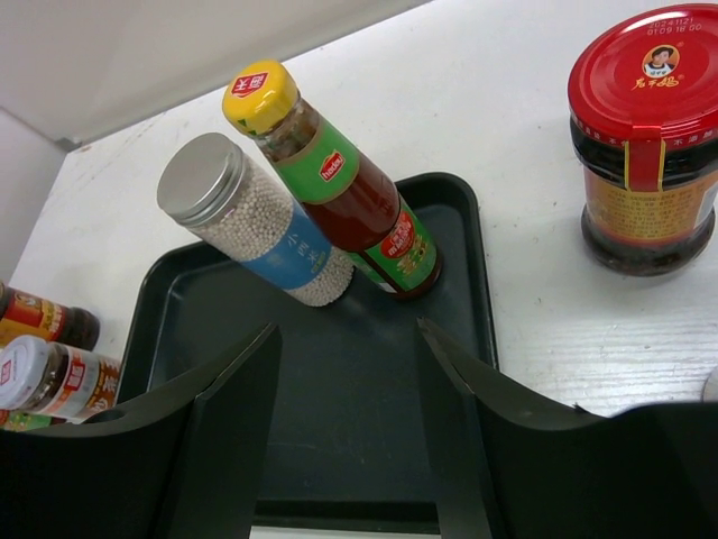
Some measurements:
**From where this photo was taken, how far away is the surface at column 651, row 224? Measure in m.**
0.21 metres

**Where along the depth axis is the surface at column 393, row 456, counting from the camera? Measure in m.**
0.28 metres

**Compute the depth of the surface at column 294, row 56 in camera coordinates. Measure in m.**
0.55 metres

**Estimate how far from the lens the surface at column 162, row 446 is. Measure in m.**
0.07 metres

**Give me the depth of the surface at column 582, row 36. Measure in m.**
0.35 metres

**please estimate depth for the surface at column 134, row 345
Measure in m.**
0.42 metres

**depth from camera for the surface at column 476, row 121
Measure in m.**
0.37 metres

